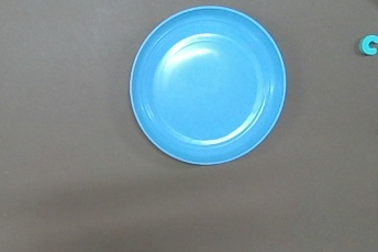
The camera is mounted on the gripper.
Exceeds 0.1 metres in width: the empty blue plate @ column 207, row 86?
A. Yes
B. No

A

